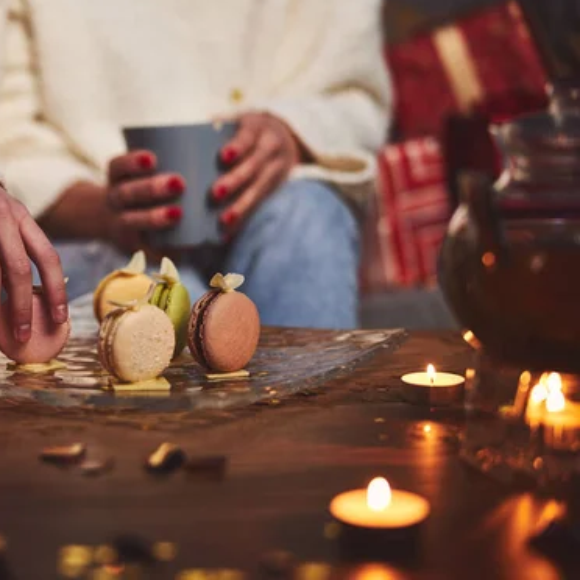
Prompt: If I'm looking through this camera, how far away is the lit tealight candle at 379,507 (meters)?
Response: Looks like 0.600 m.

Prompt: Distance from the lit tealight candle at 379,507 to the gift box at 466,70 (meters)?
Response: About 1.468 m apart.

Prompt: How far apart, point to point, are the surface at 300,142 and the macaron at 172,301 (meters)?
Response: roughly 0.452 m

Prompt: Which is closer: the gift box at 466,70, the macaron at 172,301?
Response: Going with the macaron.

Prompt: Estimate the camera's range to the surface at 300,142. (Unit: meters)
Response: About 1.219 m from the camera.

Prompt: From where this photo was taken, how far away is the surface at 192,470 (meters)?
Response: 0.646 m from the camera.

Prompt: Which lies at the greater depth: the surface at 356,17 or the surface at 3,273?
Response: The surface at 356,17 is farther.

